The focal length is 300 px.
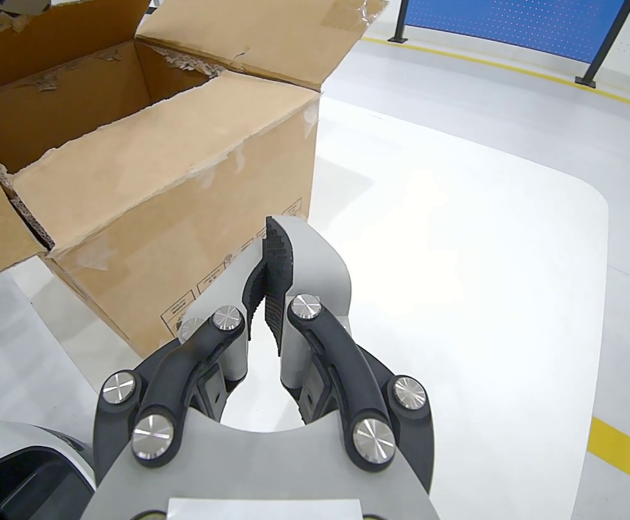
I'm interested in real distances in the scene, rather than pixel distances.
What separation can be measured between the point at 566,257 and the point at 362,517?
427 mm

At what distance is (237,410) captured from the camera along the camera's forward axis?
0.806 feet

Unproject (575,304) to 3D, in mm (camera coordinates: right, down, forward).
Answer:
(266, 47, 334)

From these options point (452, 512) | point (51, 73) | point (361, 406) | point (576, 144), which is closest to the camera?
point (361, 406)

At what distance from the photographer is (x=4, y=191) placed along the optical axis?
0.495ft

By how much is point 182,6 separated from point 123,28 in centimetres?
8.0

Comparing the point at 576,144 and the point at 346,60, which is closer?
the point at 576,144

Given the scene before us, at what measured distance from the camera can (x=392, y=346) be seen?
11.35 inches

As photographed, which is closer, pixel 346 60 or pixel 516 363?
pixel 516 363

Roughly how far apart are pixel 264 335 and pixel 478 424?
190mm

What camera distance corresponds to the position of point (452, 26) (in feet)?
7.605

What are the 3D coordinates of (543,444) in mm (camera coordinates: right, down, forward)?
(175, 142, 251)

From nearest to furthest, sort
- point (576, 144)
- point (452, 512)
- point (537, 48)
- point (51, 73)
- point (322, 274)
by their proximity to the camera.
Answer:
point (322, 274)
point (452, 512)
point (51, 73)
point (576, 144)
point (537, 48)

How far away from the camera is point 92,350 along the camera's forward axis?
10.16 inches

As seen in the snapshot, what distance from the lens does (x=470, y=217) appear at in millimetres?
402

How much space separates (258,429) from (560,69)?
3105mm

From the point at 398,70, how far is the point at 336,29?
89.82 inches

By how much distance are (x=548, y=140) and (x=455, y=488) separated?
1999 millimetres

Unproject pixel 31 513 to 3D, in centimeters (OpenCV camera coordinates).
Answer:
(-48.8, 44.8, 45.4)

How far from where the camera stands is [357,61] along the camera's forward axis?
7.405 ft

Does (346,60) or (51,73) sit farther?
(346,60)

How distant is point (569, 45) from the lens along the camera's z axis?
2.075 m

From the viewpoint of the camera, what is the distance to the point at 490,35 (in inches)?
88.75
